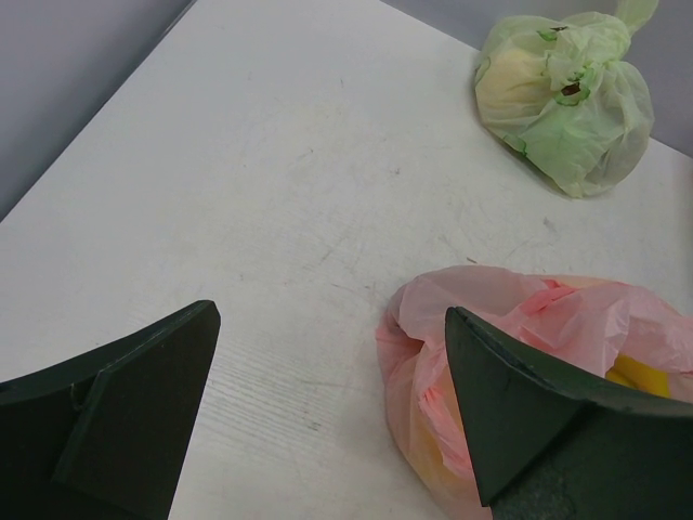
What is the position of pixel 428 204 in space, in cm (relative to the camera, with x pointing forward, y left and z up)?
(45.5, -9.0, 6.5)

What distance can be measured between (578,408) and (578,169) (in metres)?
0.51

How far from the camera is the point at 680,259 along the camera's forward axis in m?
0.54

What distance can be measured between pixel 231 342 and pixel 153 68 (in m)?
0.29

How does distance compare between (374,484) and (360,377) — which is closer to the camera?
(374,484)

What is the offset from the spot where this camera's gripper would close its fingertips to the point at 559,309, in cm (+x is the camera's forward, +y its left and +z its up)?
(6.3, -11.3, -0.5)

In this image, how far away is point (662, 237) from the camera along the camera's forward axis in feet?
1.78

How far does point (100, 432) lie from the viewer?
8.0cm

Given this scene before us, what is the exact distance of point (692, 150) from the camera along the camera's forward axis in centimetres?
66.6

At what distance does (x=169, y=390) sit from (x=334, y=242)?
0.977 ft

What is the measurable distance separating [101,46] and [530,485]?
0.50 m

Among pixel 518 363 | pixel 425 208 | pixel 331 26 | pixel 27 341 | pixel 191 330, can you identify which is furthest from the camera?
pixel 331 26

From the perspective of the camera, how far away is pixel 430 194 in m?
0.46

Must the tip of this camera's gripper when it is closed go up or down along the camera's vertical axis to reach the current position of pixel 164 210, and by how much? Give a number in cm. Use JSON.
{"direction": "up", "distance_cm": 6.4}

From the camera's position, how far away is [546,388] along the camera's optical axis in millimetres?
77

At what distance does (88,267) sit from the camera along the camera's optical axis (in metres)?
0.33

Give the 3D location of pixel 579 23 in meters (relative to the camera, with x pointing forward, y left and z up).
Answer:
(0.519, -0.291, 0.298)

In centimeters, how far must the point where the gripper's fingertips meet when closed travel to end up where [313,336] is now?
21.4

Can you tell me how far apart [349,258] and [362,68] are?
259mm

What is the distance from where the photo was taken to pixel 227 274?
35.9 cm

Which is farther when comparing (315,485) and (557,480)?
(315,485)

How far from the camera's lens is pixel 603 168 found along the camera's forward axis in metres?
0.50

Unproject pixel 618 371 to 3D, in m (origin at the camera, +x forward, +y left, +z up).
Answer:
(0.351, -0.229, -0.088)

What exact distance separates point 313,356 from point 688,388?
12.44 inches

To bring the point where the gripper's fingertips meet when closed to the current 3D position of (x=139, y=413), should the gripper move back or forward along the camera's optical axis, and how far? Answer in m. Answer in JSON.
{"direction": "back", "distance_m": 0.054}

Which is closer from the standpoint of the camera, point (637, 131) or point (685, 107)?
point (637, 131)

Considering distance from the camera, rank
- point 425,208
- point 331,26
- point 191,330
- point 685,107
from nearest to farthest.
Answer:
point 191,330
point 425,208
point 331,26
point 685,107
